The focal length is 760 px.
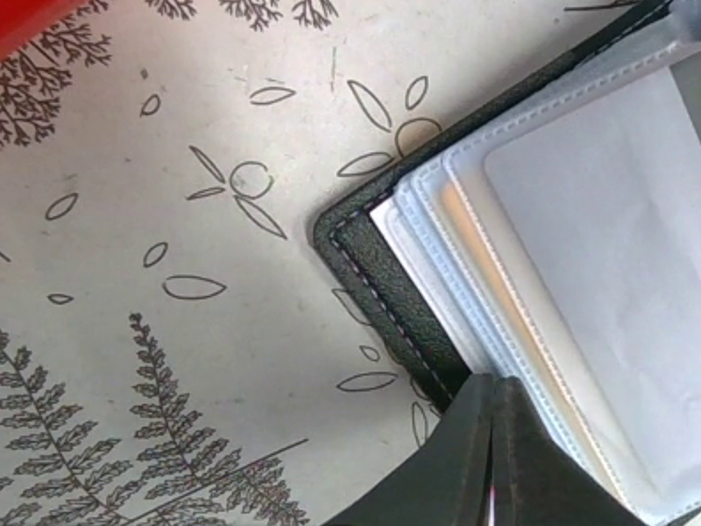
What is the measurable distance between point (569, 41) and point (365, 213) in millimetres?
55

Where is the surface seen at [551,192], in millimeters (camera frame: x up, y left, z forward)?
(12, -34, 126)

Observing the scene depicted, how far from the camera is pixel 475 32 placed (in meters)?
0.144

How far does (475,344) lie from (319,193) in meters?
0.039

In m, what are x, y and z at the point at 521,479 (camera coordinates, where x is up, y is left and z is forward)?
(-0.026, -0.021, 0.089)

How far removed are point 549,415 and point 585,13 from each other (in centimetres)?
8.0

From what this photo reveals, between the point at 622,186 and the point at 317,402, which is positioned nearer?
the point at 622,186

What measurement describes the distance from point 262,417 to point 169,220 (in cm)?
3.8

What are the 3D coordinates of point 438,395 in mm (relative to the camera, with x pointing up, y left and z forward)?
(-26, -17, 147)

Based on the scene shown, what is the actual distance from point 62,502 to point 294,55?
85 millimetres

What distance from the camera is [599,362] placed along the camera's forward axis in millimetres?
135

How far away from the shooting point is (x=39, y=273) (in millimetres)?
133

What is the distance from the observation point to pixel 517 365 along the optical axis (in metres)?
0.139

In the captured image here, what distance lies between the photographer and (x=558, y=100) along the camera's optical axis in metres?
0.123

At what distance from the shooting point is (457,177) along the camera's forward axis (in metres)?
0.129

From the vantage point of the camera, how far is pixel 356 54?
14.0cm

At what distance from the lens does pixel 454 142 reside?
141 millimetres

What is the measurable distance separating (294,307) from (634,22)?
0.087 m

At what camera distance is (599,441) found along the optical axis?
0.465 feet

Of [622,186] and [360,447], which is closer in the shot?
[622,186]
